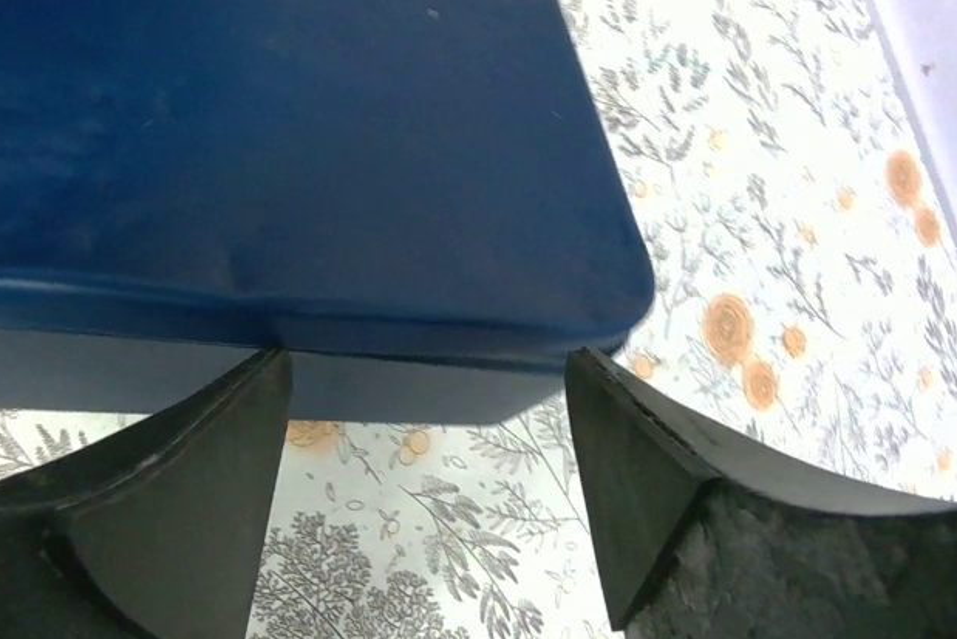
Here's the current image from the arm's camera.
Looking at the image, is the blue box at pixel (x=240, y=144) situated on the gripper's left or right?
a: left b: right
a
